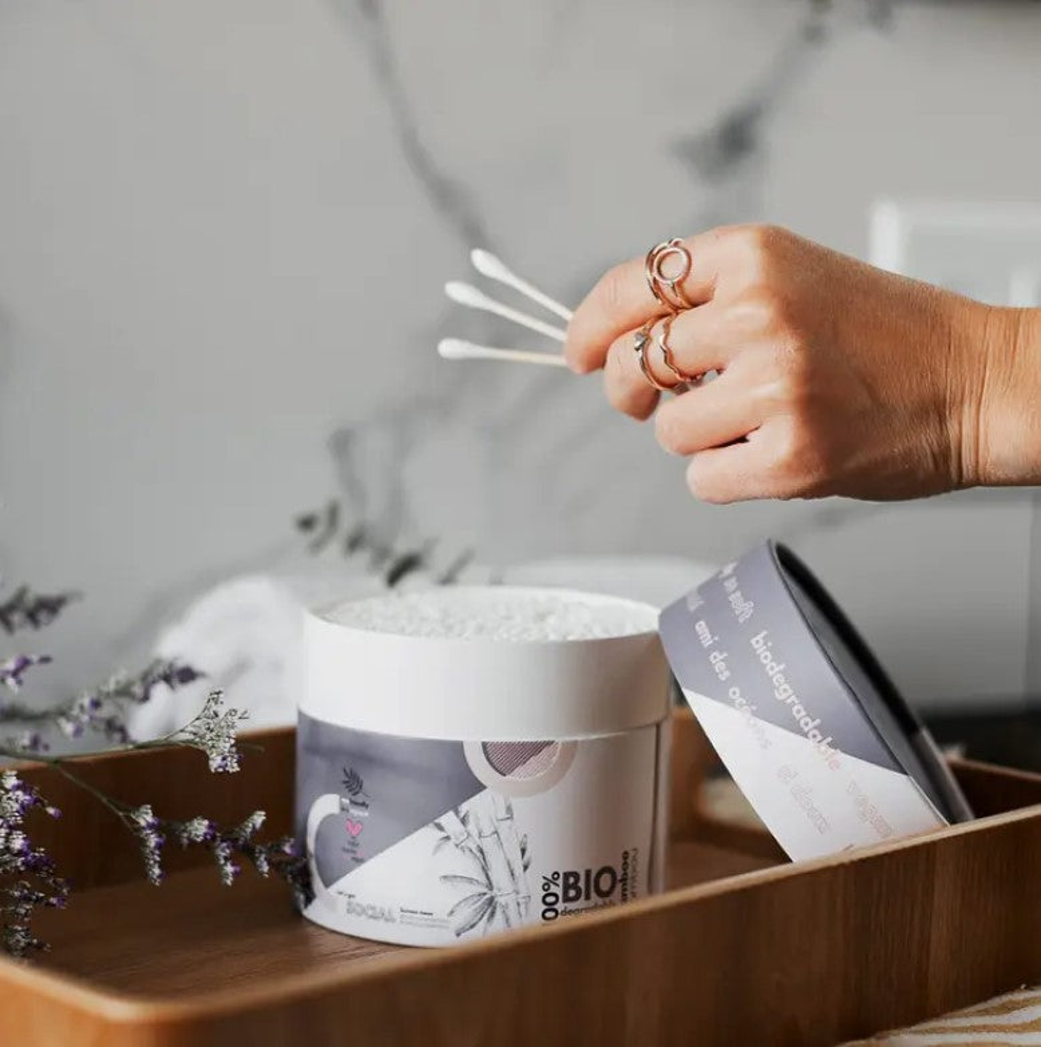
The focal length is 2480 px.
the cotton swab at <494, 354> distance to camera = 694 mm
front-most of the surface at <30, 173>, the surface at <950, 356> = The surface at <950, 356>
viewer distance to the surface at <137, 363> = 826 mm
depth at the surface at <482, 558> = 914 mm
